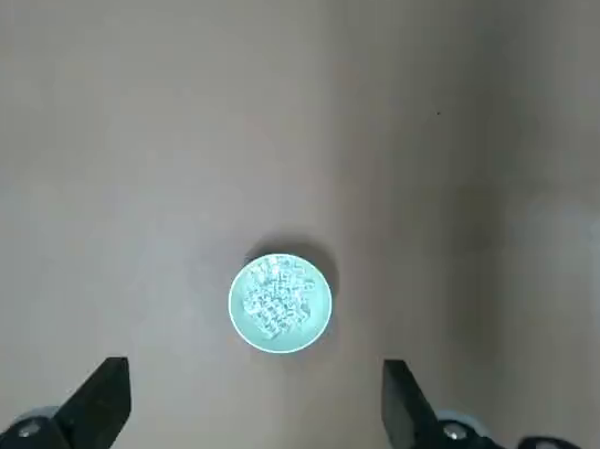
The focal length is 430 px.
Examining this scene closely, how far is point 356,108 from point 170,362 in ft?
1.475

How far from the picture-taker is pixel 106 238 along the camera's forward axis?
0.593m

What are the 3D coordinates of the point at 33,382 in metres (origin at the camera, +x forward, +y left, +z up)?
(0.616, 0.397, -0.236)

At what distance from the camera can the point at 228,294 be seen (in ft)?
2.006

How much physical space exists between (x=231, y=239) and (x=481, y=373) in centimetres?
41.7

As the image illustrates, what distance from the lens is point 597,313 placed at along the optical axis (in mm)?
636

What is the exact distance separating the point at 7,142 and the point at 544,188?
0.748 m

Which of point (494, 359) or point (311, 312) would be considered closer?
point (311, 312)

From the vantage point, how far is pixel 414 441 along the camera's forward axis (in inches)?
3.95

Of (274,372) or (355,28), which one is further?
(274,372)

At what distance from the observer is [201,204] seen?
0.593 meters

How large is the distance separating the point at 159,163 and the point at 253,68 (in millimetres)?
182

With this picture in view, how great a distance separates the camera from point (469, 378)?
64.1 centimetres

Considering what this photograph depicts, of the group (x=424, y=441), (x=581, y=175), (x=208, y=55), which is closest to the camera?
(x=424, y=441)

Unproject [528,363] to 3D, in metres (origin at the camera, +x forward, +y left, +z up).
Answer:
(0.642, -0.337, -0.206)

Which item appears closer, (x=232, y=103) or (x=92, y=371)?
(x=232, y=103)

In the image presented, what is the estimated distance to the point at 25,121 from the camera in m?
0.568

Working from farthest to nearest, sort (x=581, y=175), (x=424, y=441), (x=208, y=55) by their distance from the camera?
(x=581, y=175)
(x=208, y=55)
(x=424, y=441)

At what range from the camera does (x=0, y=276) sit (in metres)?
0.594

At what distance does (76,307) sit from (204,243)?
21.1cm

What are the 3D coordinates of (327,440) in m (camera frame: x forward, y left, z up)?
(0.646, -0.041, -0.328)

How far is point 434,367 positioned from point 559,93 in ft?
1.384

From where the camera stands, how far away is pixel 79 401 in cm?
10.8
